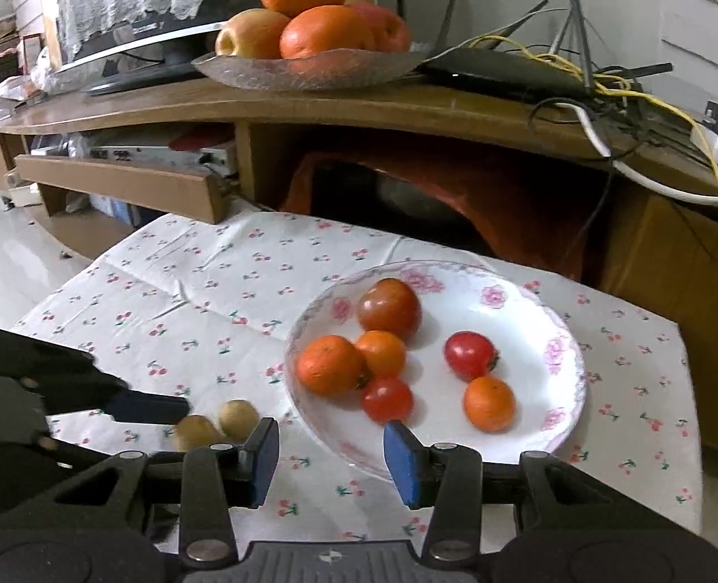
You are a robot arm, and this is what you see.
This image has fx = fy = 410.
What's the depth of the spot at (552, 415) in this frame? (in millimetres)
211 mm

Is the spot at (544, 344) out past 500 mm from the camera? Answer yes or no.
No

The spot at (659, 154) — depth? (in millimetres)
285 mm

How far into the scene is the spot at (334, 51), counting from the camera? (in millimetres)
290 mm

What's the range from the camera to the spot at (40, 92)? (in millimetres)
853 mm

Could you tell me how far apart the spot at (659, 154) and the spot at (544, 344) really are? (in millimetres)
219 mm

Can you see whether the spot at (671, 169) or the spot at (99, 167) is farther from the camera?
The spot at (99, 167)

